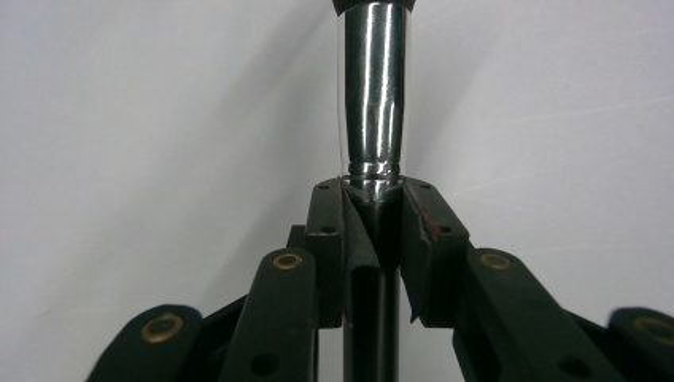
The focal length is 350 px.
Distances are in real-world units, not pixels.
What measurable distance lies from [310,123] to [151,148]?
2.78 inches

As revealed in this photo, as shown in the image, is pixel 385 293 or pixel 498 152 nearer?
pixel 385 293

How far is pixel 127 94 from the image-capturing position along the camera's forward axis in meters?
0.154

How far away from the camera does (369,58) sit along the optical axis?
0.079 m

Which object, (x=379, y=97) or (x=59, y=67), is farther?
(x=59, y=67)

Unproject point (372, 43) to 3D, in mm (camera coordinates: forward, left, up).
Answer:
(78, -8, 34)

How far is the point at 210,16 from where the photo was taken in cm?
15.9

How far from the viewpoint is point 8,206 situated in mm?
147

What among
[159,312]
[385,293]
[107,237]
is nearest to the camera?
[159,312]

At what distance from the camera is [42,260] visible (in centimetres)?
14.4

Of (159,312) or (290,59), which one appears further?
(290,59)

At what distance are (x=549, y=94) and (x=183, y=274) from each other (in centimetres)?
17.6

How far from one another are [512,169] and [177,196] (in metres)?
0.144

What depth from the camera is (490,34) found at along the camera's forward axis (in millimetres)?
157

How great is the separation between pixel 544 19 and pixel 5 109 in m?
0.248

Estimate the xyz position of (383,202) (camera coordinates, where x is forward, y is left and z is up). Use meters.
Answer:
(0.083, -0.011, -0.003)

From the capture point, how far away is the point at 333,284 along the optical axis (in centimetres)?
7.1

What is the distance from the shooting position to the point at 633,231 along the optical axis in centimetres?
14.3

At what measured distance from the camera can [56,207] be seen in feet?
0.483

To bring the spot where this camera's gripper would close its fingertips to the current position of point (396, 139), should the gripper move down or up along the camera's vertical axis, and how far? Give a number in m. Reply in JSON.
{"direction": "up", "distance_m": 0.020}

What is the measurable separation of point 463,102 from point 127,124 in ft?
0.489

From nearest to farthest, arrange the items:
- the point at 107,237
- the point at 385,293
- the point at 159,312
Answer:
the point at 159,312
the point at 385,293
the point at 107,237

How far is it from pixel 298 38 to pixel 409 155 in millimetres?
73

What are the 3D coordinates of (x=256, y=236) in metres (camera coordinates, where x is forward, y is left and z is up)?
(0.145, 0.034, -0.019)

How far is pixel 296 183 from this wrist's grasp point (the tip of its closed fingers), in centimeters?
4.5

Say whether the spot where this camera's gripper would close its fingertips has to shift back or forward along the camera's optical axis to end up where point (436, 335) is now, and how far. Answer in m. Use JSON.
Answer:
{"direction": "forward", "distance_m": 0.024}

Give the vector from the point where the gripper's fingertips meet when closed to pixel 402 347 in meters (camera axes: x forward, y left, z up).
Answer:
(0.025, -0.017, -0.055)
